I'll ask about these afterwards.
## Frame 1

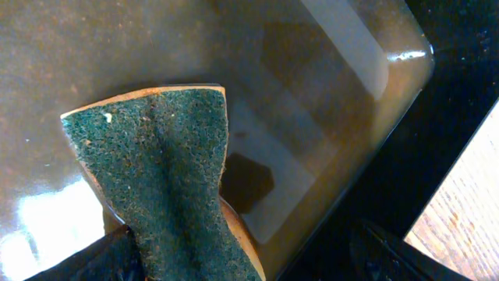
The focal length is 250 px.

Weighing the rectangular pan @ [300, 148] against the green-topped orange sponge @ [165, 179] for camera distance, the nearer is the green-topped orange sponge.
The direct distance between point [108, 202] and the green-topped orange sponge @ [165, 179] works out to 18mm.
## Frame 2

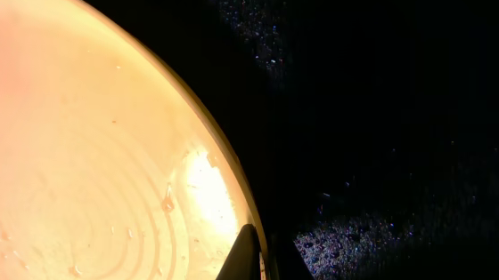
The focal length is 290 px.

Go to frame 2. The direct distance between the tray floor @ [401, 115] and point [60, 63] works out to 105mm.
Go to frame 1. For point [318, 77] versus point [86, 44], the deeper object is point [318, 77].
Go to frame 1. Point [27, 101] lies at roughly 91mm from the camera.
